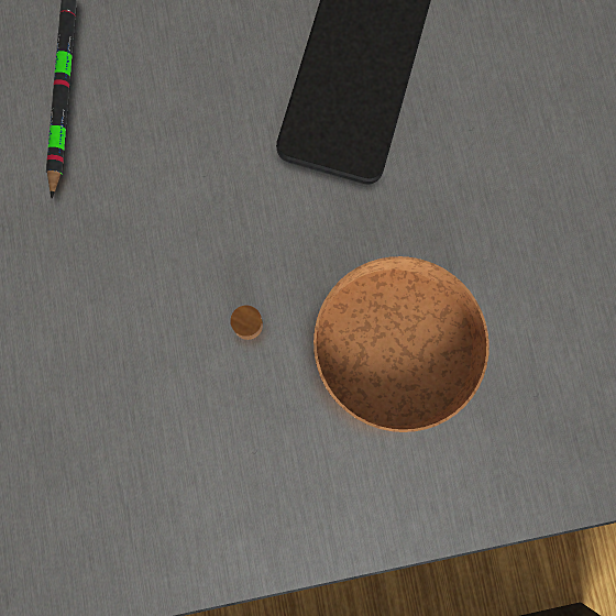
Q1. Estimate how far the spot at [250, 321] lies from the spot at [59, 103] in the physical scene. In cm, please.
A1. about 20 cm

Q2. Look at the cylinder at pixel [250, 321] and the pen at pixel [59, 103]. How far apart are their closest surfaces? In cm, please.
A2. about 15 cm

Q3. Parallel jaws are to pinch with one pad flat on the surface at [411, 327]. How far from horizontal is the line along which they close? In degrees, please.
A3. about 90 deg

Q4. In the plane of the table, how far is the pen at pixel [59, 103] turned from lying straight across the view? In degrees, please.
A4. about 89 deg

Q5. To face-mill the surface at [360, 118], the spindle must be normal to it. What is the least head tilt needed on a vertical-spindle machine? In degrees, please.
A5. about 0 deg

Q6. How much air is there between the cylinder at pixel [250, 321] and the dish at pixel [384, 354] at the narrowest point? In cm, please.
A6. about 3 cm

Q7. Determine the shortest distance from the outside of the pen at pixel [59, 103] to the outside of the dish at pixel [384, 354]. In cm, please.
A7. about 20 cm

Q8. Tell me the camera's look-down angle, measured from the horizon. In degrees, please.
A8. about 81 deg

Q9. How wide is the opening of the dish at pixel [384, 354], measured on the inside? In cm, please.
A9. about 11 cm

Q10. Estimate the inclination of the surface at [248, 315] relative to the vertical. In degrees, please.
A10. about 90 deg

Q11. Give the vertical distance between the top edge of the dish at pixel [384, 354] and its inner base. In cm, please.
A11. about 3 cm

